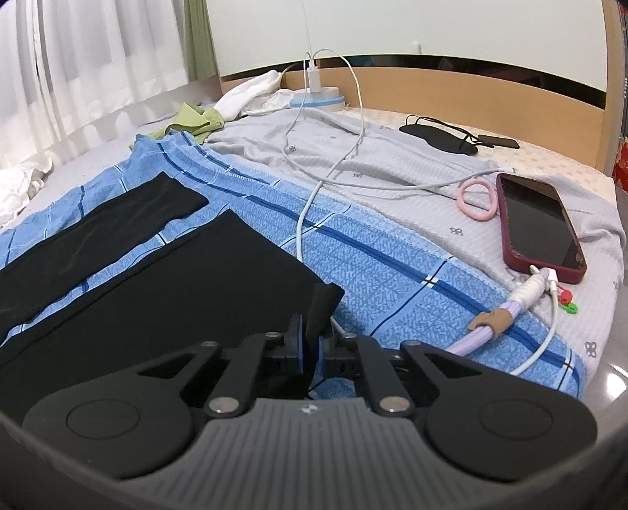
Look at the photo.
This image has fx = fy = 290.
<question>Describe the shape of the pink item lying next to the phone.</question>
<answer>It is a ring-shaped loop with an open middle.</answer>
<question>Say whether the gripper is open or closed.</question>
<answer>The gripper looks nearly closed, with its tips together around some black fabric.</answer>
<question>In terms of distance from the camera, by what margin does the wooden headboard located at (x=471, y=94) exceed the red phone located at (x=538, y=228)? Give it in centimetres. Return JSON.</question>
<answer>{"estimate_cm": 24.2}</answer>
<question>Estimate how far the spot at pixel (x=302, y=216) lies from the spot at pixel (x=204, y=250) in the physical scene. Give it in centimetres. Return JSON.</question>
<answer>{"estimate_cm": 9.0}</answer>
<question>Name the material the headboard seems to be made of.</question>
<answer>Light-colored wood</answer>
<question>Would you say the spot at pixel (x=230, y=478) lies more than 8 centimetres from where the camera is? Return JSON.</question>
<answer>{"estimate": false}</answer>
